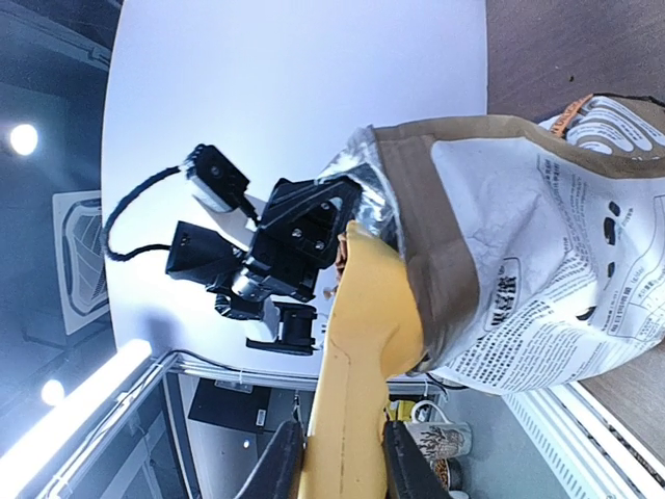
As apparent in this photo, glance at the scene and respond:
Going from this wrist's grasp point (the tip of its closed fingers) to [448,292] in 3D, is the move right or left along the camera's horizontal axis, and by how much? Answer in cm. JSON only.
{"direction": "right", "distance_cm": 4.7}

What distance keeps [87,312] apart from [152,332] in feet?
5.550

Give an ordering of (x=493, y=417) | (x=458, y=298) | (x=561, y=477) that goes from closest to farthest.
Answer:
(x=458, y=298), (x=561, y=477), (x=493, y=417)

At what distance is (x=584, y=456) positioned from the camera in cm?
29.3

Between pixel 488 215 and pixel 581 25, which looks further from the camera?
pixel 581 25

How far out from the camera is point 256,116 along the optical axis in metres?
0.731

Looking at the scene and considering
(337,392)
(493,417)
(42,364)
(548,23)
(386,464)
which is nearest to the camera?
(386,464)

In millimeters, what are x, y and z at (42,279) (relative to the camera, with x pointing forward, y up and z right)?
(1770, -212, -1972)

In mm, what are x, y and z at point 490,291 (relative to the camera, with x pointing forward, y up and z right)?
(161, -22, 75)

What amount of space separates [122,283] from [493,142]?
3.004 ft

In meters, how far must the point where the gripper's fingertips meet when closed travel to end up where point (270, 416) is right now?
0.939

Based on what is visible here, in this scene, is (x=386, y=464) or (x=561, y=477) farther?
(x=561, y=477)

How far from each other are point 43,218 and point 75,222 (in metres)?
0.278

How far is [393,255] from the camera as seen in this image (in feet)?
0.506

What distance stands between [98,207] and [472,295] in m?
2.554

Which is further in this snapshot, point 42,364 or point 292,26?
point 42,364

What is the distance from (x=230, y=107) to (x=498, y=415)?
2.709 ft

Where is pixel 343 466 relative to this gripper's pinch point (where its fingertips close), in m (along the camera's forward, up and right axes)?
(-0.017, 0.001, 0.000)

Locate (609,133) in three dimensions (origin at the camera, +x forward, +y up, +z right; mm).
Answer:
(172, 73, 175)

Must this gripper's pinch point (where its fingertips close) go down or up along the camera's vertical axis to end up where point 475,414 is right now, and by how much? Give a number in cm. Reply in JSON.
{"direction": "down", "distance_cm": 28.6}

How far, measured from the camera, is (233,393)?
934 mm

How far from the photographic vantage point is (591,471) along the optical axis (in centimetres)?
27.2

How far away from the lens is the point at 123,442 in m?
2.777

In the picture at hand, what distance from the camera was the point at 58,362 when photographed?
188.8cm

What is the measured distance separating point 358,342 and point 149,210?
31.42 inches

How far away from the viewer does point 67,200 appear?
1728mm

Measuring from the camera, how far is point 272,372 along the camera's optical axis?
85.4cm
